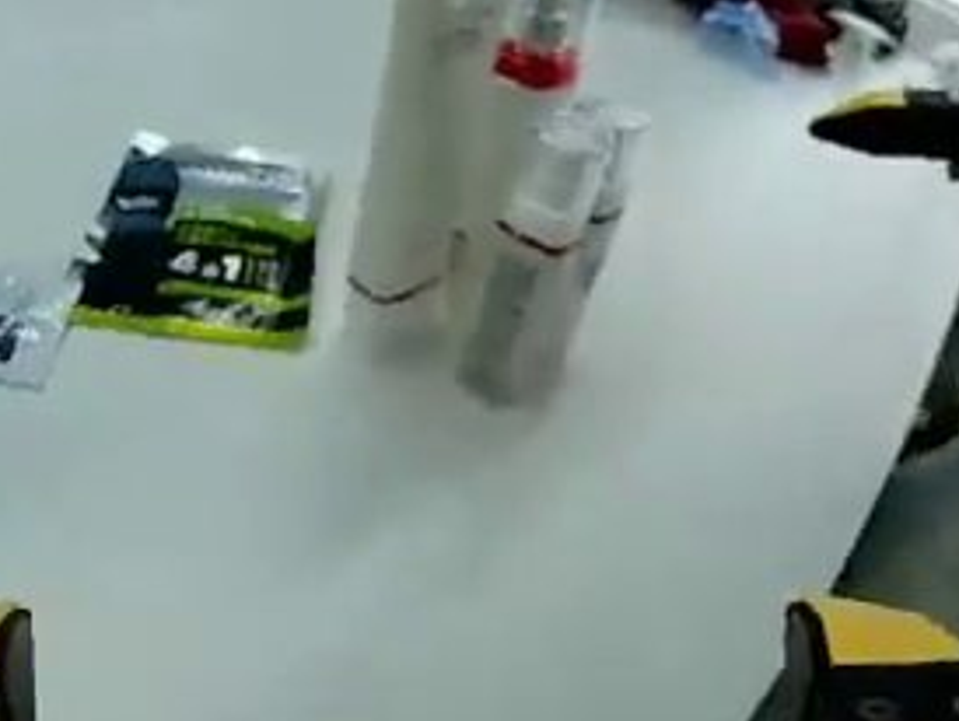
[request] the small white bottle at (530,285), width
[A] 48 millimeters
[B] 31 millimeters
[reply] B
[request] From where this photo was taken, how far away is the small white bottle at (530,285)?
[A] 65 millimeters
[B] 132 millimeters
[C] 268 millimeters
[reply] C
